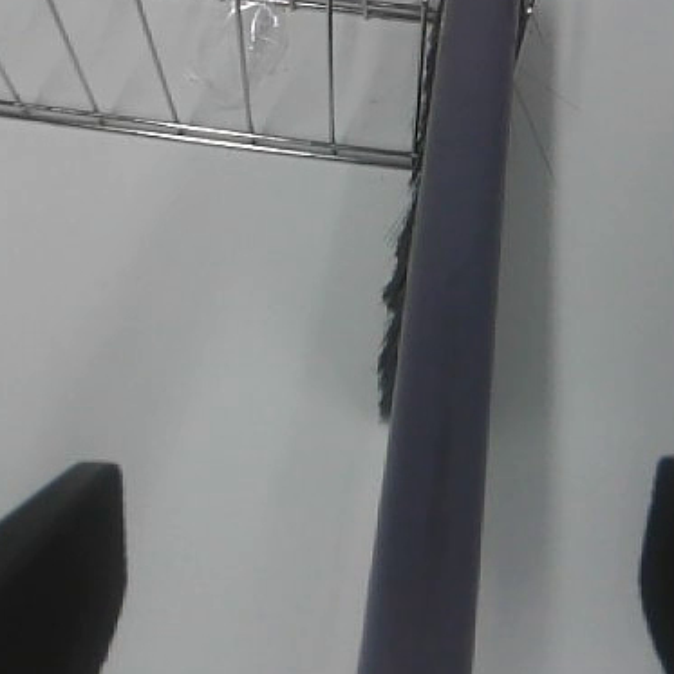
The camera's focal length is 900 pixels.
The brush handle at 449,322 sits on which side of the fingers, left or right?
right
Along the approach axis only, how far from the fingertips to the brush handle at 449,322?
6.0 inches
